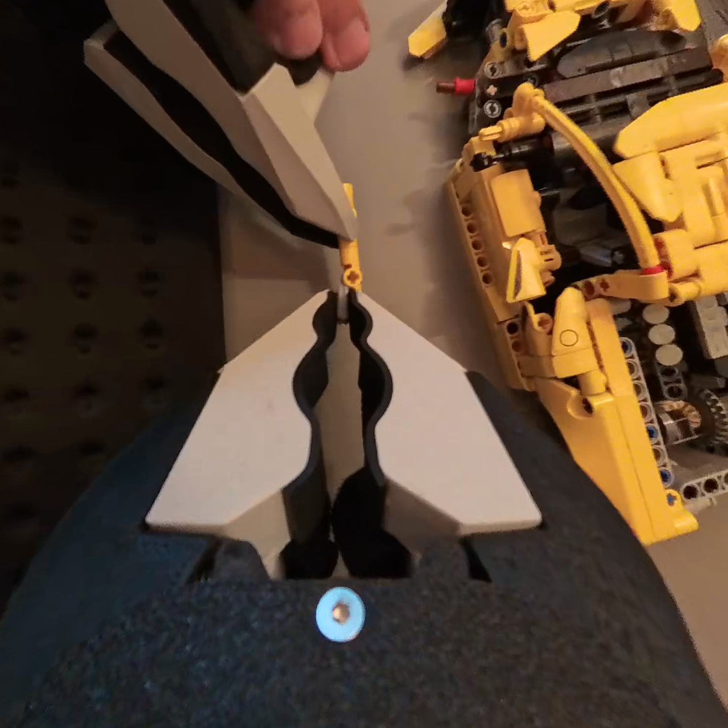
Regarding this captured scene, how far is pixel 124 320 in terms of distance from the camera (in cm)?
15.2

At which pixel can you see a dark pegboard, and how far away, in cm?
(77,325), 14.9 cm

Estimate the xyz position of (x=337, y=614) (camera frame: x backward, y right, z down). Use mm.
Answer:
(-55, -4, 32)

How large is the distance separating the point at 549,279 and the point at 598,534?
0.11 m

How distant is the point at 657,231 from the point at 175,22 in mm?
158

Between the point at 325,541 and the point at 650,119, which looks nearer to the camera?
the point at 650,119

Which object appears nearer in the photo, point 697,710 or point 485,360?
point 697,710

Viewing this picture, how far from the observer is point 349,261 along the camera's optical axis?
15.2 centimetres

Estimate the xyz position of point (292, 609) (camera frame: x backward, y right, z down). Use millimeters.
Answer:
(-52, -9, 30)

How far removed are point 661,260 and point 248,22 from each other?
135 mm

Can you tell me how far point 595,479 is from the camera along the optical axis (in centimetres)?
15.0

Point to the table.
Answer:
[387, 15]

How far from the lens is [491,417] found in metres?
0.09

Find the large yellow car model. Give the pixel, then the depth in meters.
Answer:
(620, 248), 0.143 meters

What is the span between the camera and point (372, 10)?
0.18 metres

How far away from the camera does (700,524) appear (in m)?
0.20

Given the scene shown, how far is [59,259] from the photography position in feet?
0.48

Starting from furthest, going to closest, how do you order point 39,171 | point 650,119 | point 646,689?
point 39,171 → point 650,119 → point 646,689

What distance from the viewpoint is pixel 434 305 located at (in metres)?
0.19

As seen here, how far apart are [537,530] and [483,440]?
0.061 ft
